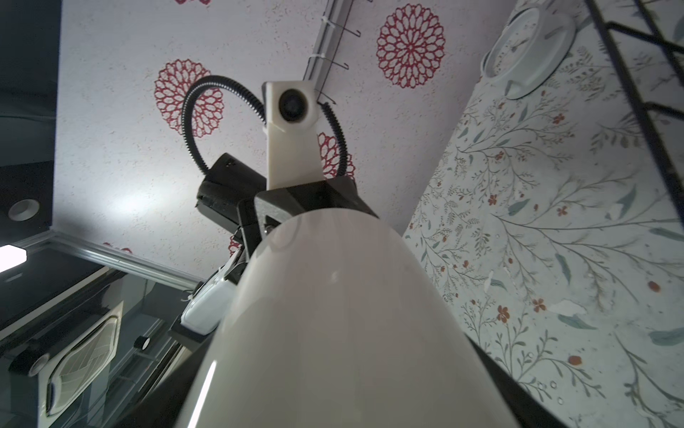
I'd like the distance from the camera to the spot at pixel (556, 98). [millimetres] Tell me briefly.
The camera is 331 millimetres from the spot at pixel (556, 98).
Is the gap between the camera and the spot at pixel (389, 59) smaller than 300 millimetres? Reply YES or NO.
NO
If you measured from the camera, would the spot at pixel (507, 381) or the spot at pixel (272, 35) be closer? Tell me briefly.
It's the spot at pixel (507, 381).
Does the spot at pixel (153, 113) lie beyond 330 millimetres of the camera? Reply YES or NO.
YES
